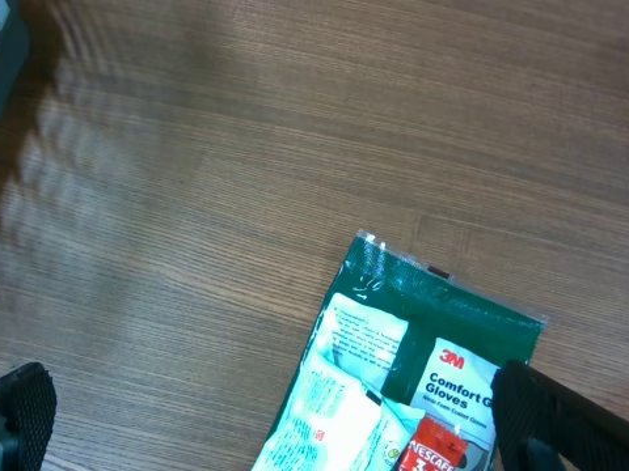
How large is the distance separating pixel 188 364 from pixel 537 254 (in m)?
0.260

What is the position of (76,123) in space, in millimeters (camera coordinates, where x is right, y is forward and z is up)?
(-180, 306, 85)

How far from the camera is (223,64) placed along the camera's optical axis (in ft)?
1.091

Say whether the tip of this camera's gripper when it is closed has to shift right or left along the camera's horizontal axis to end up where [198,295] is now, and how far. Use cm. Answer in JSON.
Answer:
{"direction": "left", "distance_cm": 7.0}

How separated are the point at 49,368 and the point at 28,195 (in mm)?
123

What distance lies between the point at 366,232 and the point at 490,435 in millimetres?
150

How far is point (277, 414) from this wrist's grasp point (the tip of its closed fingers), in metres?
0.197

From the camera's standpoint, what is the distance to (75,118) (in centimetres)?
30.6

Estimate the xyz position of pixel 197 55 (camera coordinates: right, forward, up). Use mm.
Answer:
(-94, 332, 144)

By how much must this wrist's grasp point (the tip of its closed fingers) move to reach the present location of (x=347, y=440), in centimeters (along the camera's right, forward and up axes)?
(2.9, 15.7, -8.7)

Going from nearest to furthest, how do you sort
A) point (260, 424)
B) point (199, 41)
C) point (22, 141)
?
1. point (260, 424)
2. point (22, 141)
3. point (199, 41)

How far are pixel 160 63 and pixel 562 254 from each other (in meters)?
0.337

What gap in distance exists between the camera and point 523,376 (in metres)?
0.088

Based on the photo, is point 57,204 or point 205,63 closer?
point 57,204

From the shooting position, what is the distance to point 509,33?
1.214 ft

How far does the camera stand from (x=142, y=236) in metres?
0.290

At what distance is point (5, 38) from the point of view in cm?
27.7

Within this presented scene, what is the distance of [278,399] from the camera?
0.275 metres

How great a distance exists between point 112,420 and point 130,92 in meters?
0.237

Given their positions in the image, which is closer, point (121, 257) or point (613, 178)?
point (121, 257)

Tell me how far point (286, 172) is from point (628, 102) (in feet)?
0.935

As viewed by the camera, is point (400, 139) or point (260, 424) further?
point (400, 139)

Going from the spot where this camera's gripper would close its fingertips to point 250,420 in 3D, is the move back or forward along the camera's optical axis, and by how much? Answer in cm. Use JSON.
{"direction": "forward", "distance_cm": 17.5}

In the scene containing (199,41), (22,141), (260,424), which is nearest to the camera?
(260,424)

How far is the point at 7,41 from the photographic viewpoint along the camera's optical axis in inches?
11.03

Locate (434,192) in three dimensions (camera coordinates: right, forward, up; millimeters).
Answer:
(88, 326, 32)

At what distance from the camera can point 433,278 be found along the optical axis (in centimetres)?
30.1
